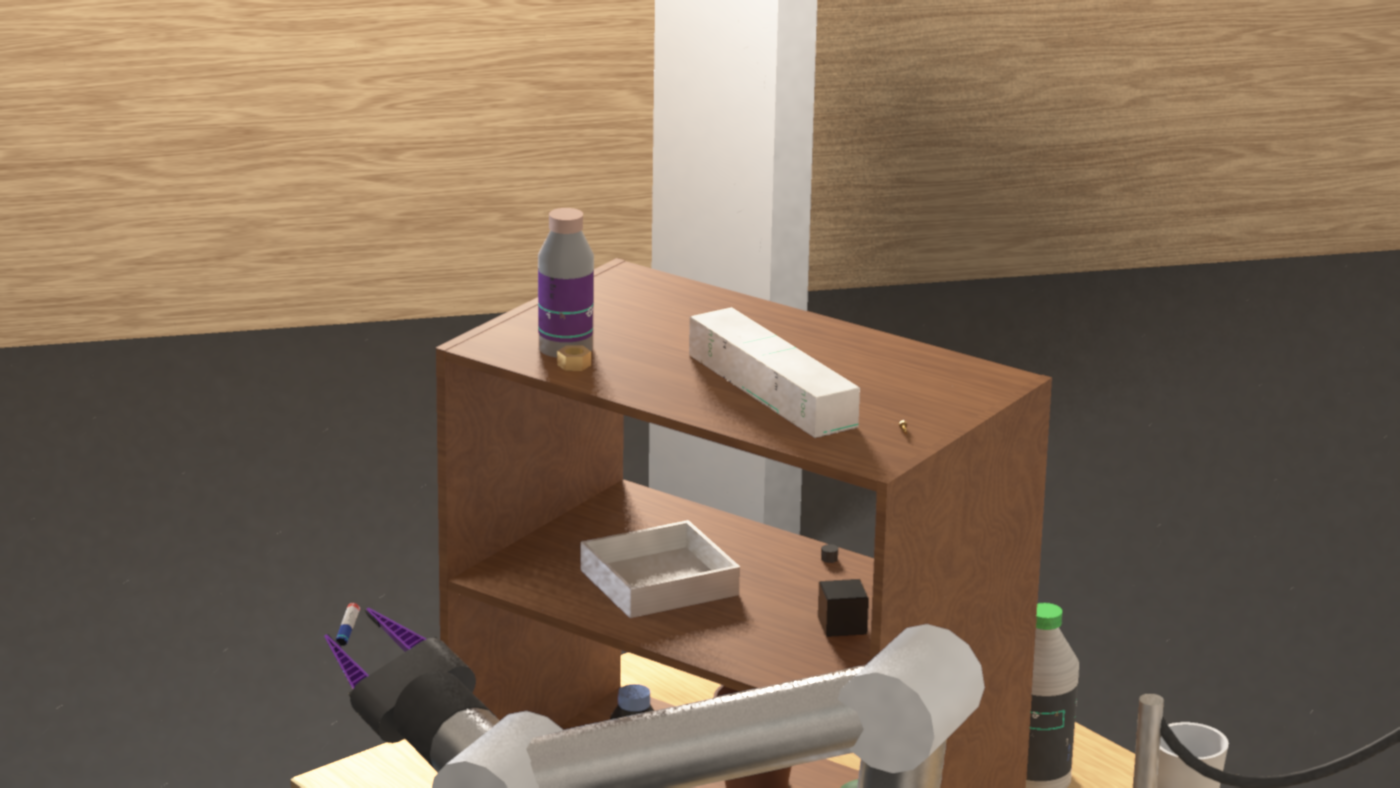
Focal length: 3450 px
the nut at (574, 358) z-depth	3.04m
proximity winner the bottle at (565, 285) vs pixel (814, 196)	the bottle at (565, 285)
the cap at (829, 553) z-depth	3.22m
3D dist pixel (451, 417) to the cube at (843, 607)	0.39m
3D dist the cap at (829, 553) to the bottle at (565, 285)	0.38m
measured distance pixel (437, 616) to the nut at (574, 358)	2.54m
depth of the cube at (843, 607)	3.07m
